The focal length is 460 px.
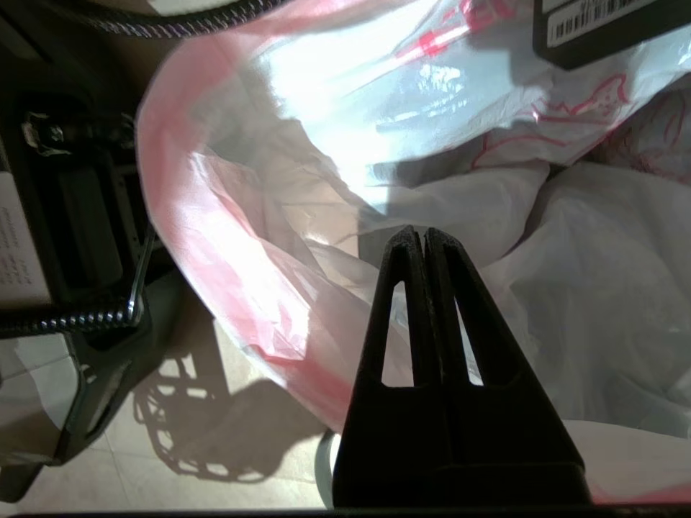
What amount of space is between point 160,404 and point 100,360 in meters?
0.385

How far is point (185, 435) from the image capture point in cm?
72.9

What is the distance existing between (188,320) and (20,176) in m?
0.346

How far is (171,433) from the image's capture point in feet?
2.430

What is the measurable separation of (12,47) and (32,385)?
0.254 m

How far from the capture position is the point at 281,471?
2.197 ft

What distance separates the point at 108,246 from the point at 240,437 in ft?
1.313

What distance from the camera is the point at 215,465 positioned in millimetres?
720

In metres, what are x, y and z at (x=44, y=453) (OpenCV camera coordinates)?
(-0.272, 0.177, 0.448)

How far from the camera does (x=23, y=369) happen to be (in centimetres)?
39.2

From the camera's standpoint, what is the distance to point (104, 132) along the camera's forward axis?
34.9 cm

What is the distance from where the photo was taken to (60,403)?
1.291ft

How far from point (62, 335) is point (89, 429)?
149 millimetres

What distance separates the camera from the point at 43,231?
348 millimetres

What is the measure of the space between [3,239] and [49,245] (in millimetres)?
31

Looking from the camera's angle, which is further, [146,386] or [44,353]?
[146,386]

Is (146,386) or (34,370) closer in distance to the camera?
(34,370)

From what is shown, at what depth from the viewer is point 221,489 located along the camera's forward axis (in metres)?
0.729

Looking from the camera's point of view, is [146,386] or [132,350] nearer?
[132,350]

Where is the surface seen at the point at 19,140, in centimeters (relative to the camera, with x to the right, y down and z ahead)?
(-21.8, -8.0, 33.4)

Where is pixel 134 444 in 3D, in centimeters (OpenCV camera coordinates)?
(-34.0, 30.2, 78.6)
